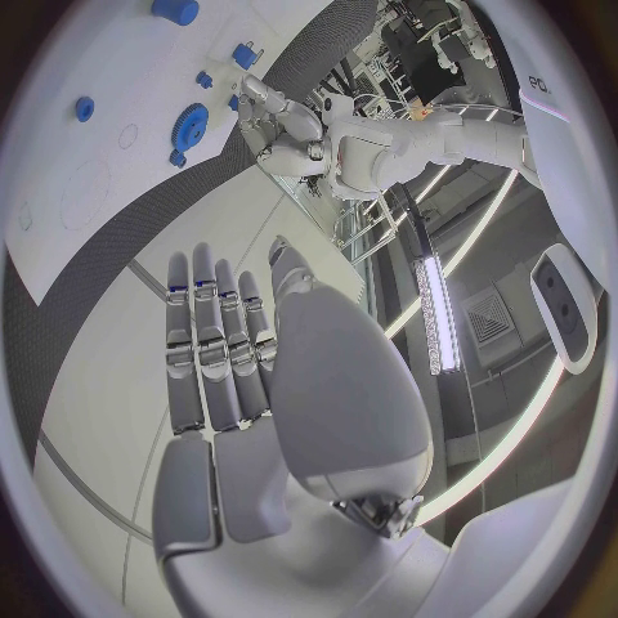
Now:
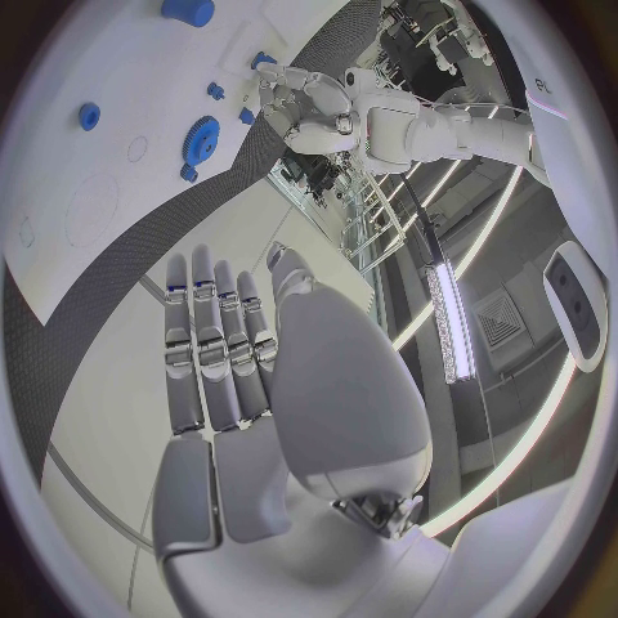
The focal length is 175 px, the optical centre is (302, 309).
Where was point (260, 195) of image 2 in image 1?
[252, 181]
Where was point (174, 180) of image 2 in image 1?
[163, 166]
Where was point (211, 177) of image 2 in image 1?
[200, 162]
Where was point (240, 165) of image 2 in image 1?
[229, 151]
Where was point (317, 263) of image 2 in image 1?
[308, 252]
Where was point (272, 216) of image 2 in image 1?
[264, 204]
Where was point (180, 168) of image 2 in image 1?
[169, 153]
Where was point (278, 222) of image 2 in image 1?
[270, 209]
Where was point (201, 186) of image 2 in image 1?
[190, 171]
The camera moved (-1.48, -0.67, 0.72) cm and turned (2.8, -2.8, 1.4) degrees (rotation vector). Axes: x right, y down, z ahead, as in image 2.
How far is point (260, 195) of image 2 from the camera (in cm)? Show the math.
Match in image 1: (252, 181)
Lens distortion: too large to triangulate
Depth ≈ 122.6 cm
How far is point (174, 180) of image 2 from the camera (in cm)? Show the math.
Match in image 1: (163, 166)
Lens distortion: too large to triangulate
Depth ≈ 19.1 cm
